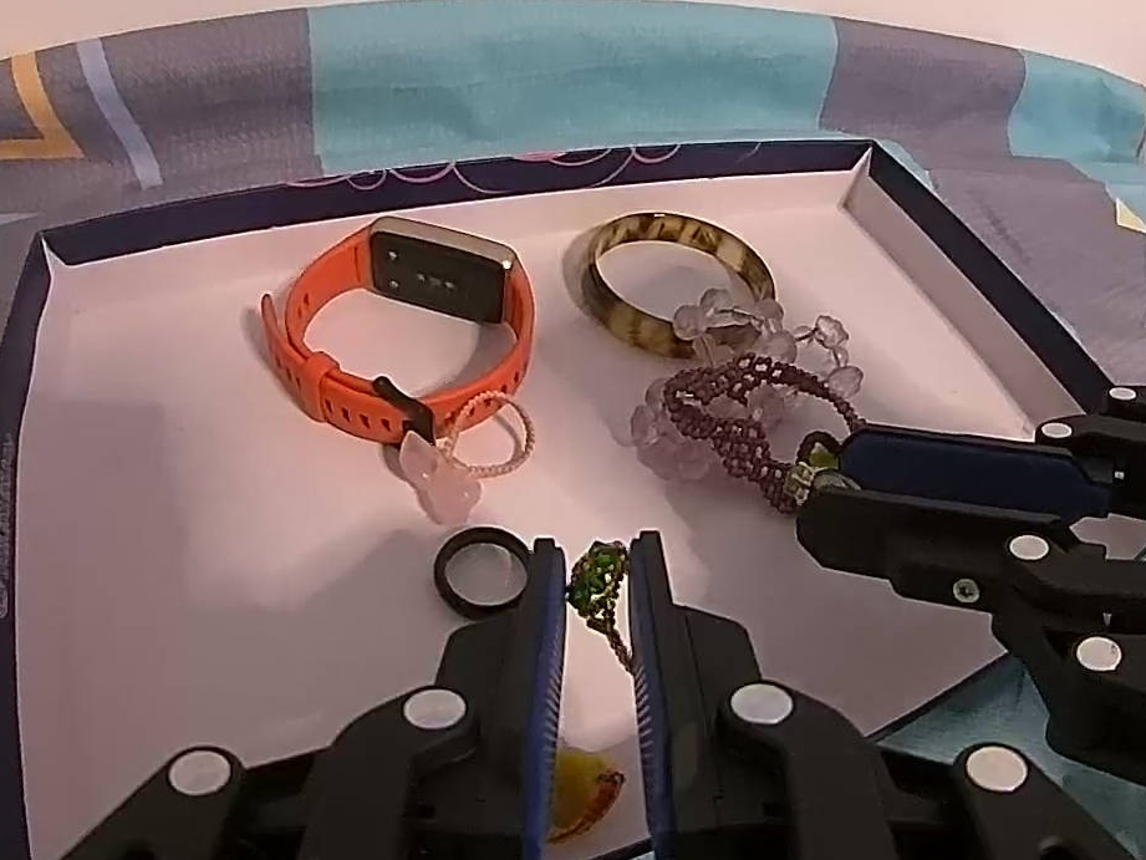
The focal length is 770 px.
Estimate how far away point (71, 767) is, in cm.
11.0
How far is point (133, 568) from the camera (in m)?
0.144
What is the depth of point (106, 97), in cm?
23.5
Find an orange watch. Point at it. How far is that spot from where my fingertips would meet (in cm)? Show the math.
Where the fingertips would meet: pixel (590, 563), depth ≈ 13.1 cm
Orange watch: pixel (443, 271), depth ≈ 20.6 cm
Ahead = object depth - fingertip depth = 20.6 - 13.1 = 7.5 cm
Right of the fingertips ≈ -4.0 cm
Down from the fingertips ≈ -6.0 cm
Total distance = sqrt(ahead^2 + right^2 + down^2) = sqrt(7.5^2 + (-4.0)^2 + (-6.0)^2) = 10.4 cm
